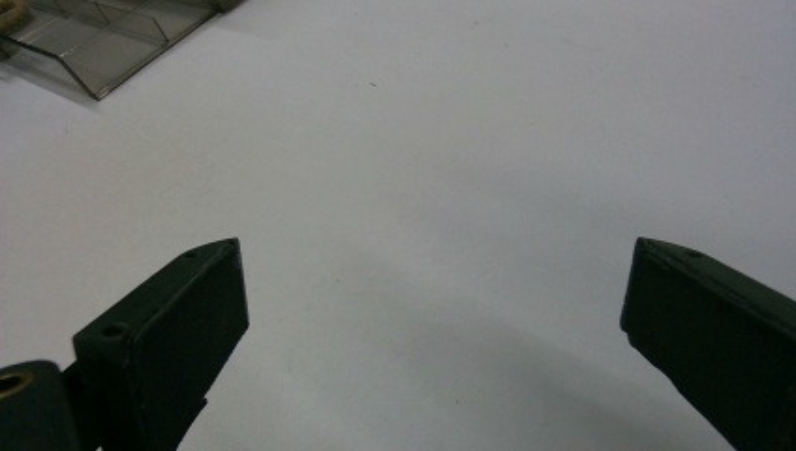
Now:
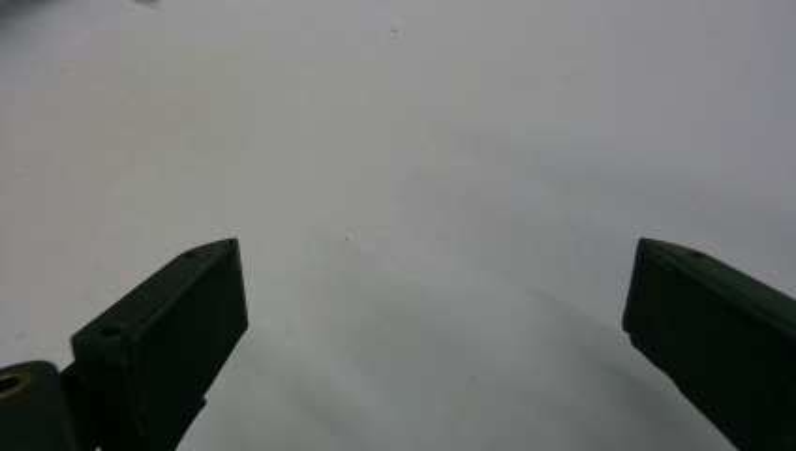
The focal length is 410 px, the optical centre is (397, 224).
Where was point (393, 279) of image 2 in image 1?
[381, 314]
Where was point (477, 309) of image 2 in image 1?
[457, 338]
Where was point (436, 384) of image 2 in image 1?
[423, 408]
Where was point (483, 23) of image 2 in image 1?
[453, 76]
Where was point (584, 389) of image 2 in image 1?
[554, 405]
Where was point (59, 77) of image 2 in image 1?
[63, 138]
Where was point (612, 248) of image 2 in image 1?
[574, 277]
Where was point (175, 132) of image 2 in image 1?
[175, 186]
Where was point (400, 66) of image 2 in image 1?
[380, 118]
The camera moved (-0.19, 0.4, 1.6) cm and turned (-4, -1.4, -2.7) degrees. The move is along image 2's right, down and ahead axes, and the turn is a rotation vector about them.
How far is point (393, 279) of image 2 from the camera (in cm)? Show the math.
Same point in image 1: (381, 314)
Lens distortion: small
Corrected for the turn = (381, 314) rotated by (4, 1.4, 2.7) degrees = (388, 284)
Shift in x = 388 - 393 = -5 px, too small to triangulate
Estimated depth: about 13.0 cm
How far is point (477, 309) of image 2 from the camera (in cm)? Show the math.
Same point in image 1: (457, 338)
Lens distortion: small
Corrected for the turn = (457, 338) rotated by (4, 1.4, 2.7) degrees = (461, 311)
Shift in x = 461 - 477 = -16 px
Pixels from centre = 461 - 397 = 64 px
Depth = (focal length * move right - pixels from centre * move ahead) / shift = (410 * (-0.19) - 64 * 1.6) / (-16) = (-77.9 - 102.4) / (-16) = -180.3 / (-16) = 11.3 cm
